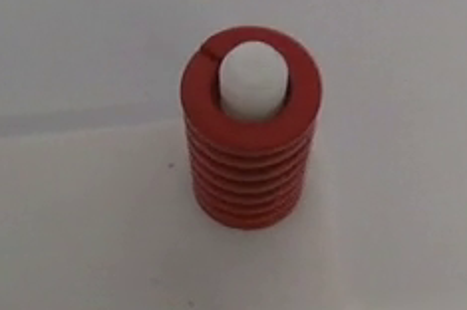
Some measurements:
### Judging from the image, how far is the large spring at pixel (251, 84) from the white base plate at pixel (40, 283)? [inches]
3.2 inches

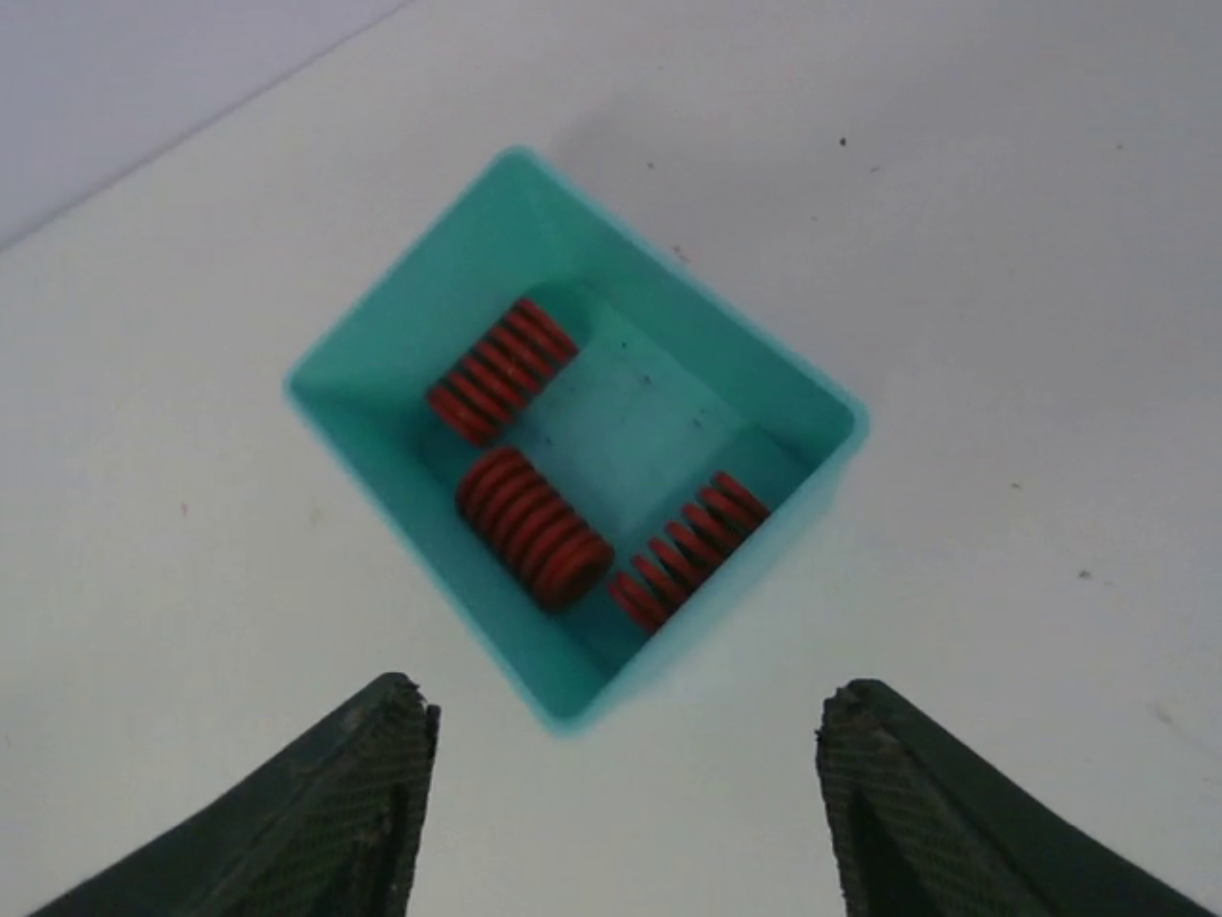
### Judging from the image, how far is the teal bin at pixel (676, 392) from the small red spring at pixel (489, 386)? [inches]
2.6 inches

